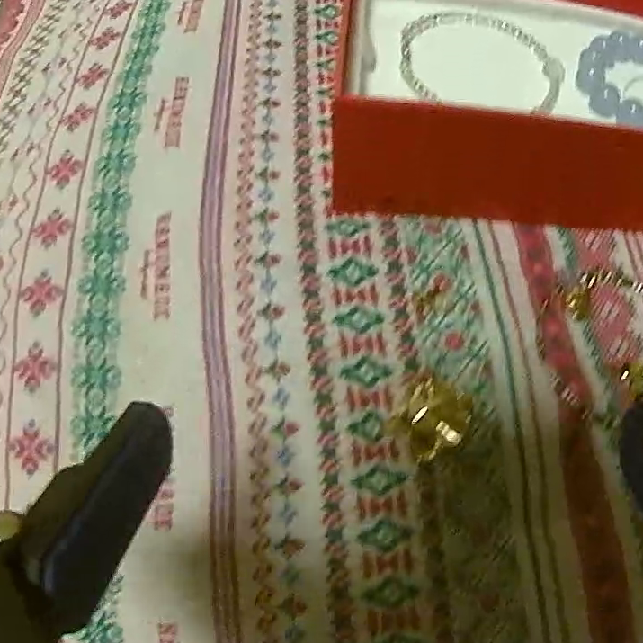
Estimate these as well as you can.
For someone standing in front of the camera and facing it, is the gold charm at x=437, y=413 to their left or right?
Answer:
left
If something struck the gold charm on its left as seen in the photo, would the gold charm move toward the edge or the middle of the frame?
Answer:
the edge
